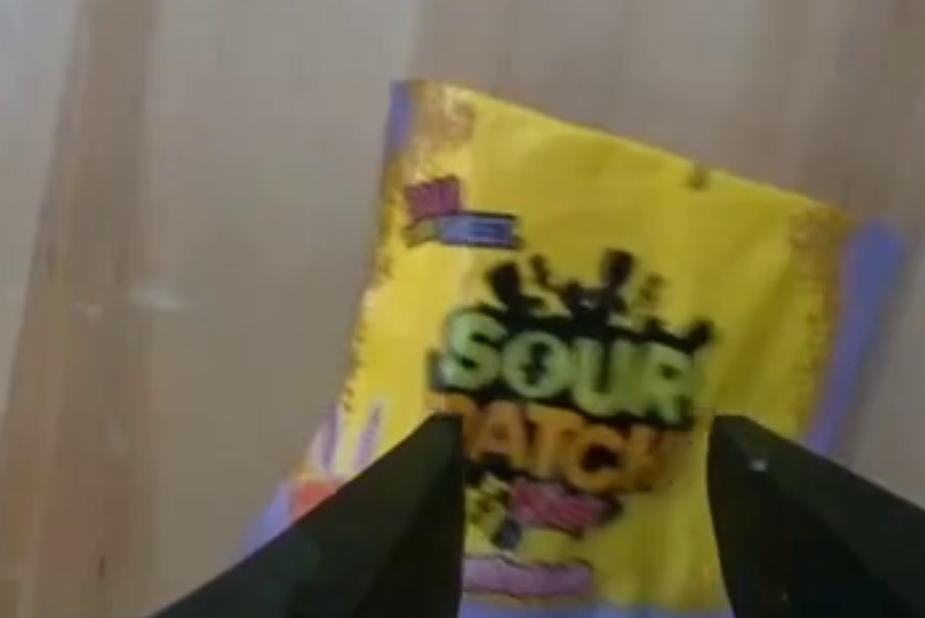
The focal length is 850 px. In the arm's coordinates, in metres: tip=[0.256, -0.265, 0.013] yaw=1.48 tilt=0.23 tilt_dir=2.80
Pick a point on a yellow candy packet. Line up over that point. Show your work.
Yellow candy packet: pixel (618, 295)
Spot straight below the gripper: (588, 444)
Gap right in the picture ≈ 0.003 m
Gap up in the picture ≈ 0.020 m
Picture right, in the arm's axes = (cos(yaw), sin(yaw)) = (cos(1.48), sin(1.48)) = (0.091, 0.996)
Picture up, in the arm's axes = (-sin(yaw), cos(yaw)) = (-0.996, 0.091)
Move = gap right * picture right + gap up * picture up = 0.003 * (0.091, 0.996) + 0.020 * (-0.996, 0.091) = (-0.020, 0.005) m
Goal = tip + move = (0.256, -0.265) + (-0.020, 0.005) = (0.236, -0.260) m
Length of the move = sqrt((-0.020)^2 + 0.005^2) = 0.021 m
Lined up before moving (within 0.02 m)? 0.021 >= 0.02, so no
